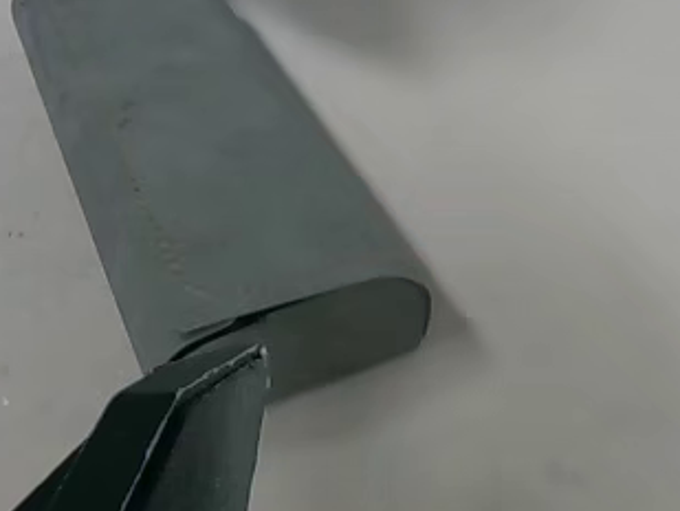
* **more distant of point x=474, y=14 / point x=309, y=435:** Point x=474, y=14.
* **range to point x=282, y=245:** 173 millimeters.
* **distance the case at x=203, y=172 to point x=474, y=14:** 136 millimeters.
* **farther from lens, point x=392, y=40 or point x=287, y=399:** Point x=392, y=40.
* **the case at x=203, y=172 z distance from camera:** 191 millimeters.
